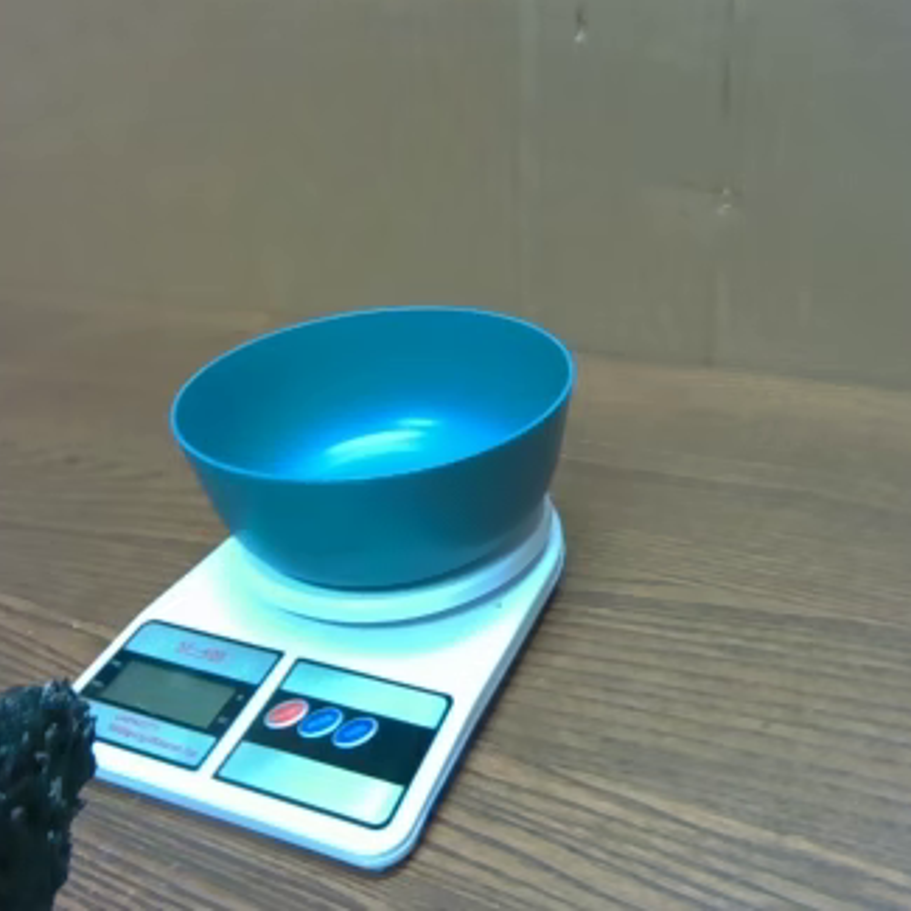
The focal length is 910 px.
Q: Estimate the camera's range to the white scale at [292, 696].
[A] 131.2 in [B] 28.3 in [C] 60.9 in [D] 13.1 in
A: D
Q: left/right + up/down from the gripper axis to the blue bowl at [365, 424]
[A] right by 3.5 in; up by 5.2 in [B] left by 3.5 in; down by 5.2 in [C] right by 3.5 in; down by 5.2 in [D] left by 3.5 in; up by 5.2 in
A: B
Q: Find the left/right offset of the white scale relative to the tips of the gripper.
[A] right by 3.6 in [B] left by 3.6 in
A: B
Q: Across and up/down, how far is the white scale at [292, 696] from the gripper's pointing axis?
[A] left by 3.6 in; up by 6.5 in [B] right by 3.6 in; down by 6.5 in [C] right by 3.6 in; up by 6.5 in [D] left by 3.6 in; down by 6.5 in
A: D
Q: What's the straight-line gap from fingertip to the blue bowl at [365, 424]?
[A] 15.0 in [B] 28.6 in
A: A
